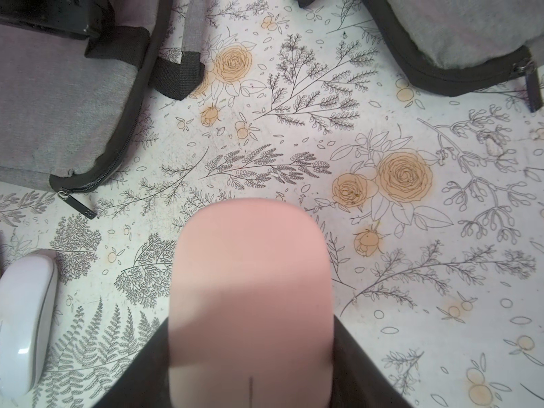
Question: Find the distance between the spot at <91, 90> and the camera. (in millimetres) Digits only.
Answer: 198

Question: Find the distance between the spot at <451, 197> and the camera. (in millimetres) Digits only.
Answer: 188

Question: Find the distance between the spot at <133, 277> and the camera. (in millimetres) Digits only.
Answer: 198

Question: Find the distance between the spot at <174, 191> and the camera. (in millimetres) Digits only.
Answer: 209

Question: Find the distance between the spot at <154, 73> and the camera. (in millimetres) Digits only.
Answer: 224

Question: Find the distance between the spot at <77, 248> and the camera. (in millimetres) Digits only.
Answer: 208

